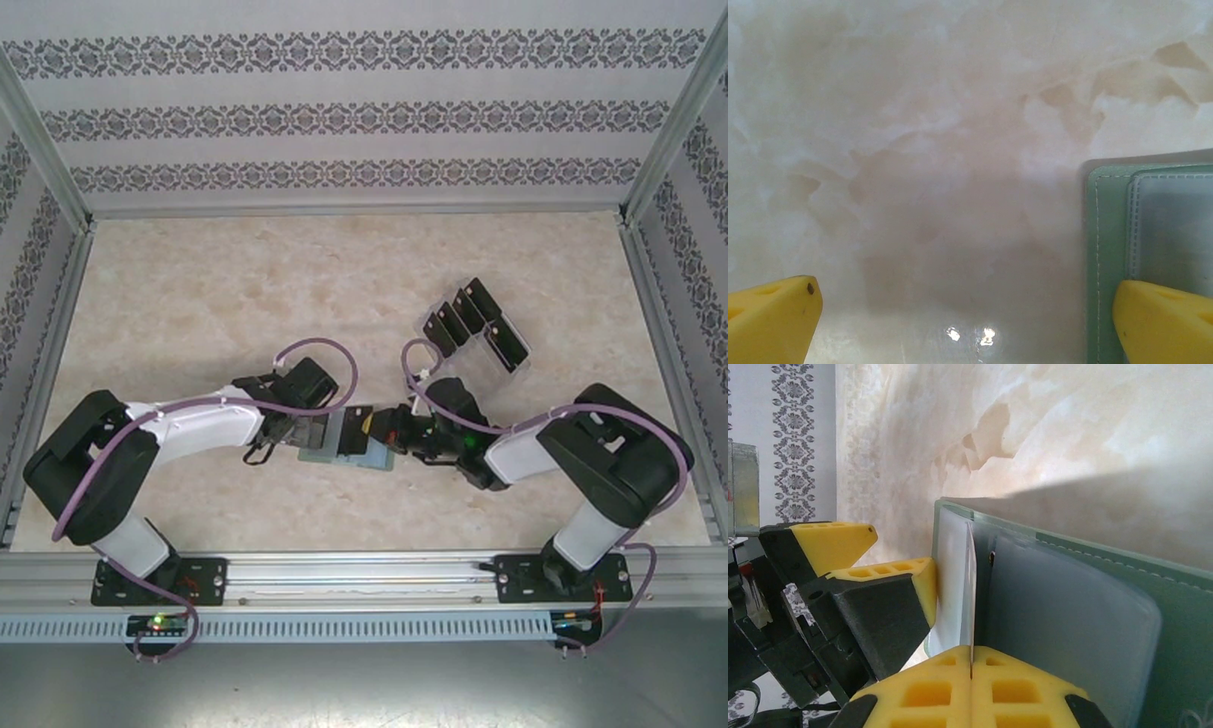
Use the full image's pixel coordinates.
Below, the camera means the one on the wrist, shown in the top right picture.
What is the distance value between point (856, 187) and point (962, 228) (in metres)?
0.04

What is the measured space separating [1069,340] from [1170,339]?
0.04 meters

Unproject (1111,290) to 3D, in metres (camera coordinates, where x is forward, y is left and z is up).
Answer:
(0.095, -0.047, -0.034)

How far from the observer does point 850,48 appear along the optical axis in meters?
0.11

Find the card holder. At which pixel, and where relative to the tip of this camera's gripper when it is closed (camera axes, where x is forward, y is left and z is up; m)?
(1107, 250), offset (0.001, -0.045, 0.013)

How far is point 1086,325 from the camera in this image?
0.10 meters

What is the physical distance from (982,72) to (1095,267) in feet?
0.24

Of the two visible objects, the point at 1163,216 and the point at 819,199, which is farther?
the point at 819,199

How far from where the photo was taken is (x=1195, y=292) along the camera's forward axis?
0.09 metres

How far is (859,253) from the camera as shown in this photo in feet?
0.36

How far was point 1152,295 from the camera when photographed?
0.08 metres

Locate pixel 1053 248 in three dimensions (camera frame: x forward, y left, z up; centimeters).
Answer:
(9.9, -2.9, -2.1)

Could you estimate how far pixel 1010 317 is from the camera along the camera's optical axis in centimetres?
10.2

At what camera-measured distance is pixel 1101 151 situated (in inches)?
3.74

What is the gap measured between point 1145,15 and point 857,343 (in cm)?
14.9

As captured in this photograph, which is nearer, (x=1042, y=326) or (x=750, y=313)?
(x=750, y=313)

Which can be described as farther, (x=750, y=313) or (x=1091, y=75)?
(x=1091, y=75)

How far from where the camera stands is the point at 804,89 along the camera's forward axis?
11.1 cm
